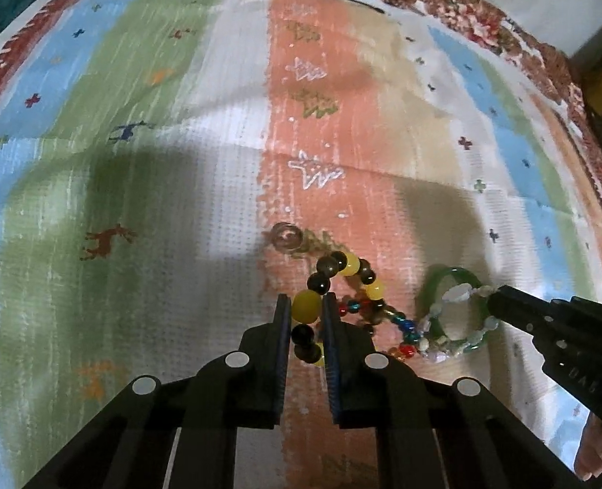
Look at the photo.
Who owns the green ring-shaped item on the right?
I can't tell who owns it from this photo.
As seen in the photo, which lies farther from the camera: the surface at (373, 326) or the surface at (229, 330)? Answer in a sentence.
My answer is the surface at (373, 326).
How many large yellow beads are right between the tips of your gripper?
Just one
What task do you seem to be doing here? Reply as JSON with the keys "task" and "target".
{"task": "grasping beaded jewellery lying on a cloth", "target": "string of black and yellow beads"}
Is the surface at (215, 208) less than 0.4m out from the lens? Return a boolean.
true
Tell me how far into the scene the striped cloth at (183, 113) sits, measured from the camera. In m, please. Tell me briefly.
About 0.201m from the camera.
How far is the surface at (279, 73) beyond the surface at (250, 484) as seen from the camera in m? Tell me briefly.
by 0.129m
